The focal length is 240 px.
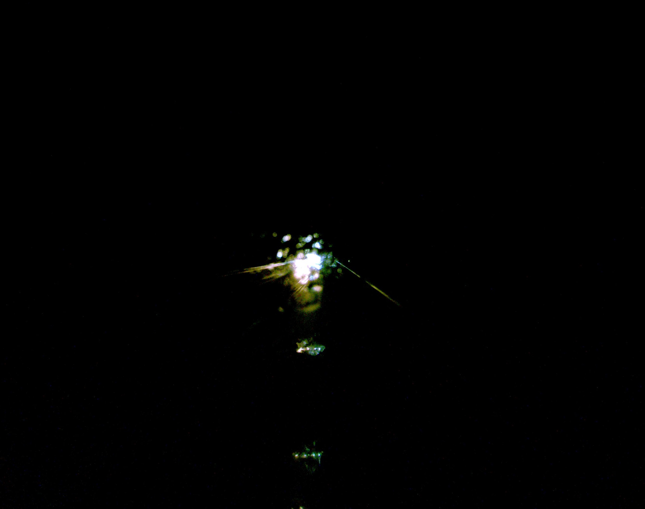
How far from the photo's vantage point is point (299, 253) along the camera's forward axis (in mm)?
35746

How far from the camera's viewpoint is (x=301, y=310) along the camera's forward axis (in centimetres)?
679

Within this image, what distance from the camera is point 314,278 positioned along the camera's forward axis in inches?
621

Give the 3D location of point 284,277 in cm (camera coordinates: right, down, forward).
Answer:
(-288, 166, 1621)

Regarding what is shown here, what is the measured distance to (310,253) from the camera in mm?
35934

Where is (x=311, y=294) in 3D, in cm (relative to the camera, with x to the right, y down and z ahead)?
(-58, 158, 929)

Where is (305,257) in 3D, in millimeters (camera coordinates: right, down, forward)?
(-3159, 711, 35883)

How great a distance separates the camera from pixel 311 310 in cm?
680

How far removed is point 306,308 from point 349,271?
15.8 metres

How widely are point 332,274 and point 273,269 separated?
29.1 ft

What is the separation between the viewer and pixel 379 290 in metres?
10.2

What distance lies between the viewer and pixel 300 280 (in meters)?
15.2

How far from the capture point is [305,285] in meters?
12.6

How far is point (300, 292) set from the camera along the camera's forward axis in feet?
32.9
